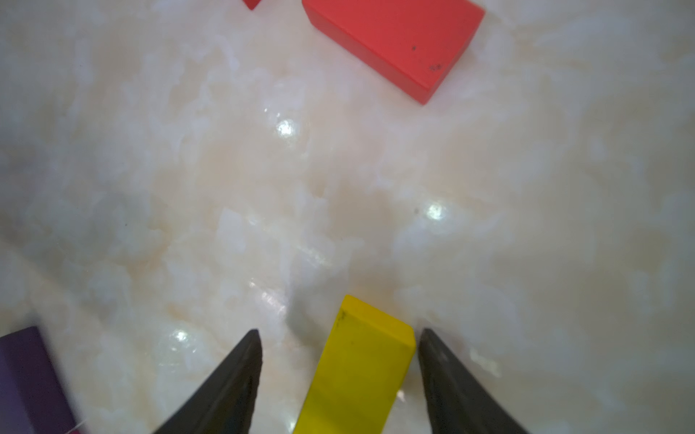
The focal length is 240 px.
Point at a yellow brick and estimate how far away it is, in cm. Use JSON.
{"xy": [370, 345], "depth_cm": 8.7}
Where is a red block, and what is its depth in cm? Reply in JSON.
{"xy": [409, 38], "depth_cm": 8.6}
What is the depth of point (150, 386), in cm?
12.7
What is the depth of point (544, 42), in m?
0.090
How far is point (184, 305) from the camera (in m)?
0.122
